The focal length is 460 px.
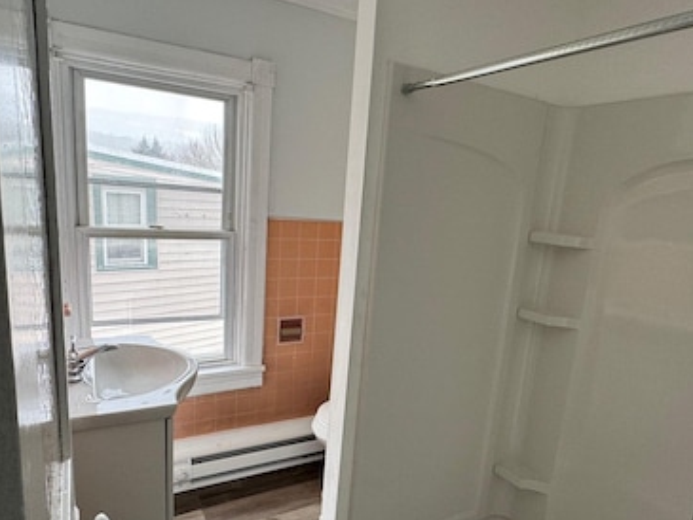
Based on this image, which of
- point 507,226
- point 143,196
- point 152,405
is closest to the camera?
point 152,405

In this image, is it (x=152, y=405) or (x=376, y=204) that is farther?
(x=376, y=204)

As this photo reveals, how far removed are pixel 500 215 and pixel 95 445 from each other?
1.41 m

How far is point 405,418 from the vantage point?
62.2 inches

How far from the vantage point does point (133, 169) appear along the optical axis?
2010 mm

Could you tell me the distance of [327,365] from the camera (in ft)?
8.05

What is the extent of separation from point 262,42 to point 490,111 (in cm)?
107

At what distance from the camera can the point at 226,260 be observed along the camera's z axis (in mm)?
2230

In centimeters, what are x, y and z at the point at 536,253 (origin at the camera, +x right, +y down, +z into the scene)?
(73, -2, 171)

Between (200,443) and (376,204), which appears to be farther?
(200,443)

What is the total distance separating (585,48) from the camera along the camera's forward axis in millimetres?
935

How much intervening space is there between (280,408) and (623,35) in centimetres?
211

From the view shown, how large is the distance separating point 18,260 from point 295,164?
1.98 meters

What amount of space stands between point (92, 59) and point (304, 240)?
3.50 ft

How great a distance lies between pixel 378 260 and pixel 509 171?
598 mm

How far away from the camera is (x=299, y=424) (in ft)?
7.75

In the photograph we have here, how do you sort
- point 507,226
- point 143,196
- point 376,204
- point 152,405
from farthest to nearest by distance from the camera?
point 143,196 > point 507,226 > point 376,204 > point 152,405

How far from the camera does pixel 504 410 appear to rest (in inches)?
70.6

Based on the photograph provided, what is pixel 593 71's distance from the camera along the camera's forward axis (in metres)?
1.61

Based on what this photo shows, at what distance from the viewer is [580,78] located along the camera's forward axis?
1651 mm

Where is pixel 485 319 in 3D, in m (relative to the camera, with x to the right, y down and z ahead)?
(0.53, 0.23, 1.68)

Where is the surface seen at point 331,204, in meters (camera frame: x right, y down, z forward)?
(-0.06, -0.26, 2.32)
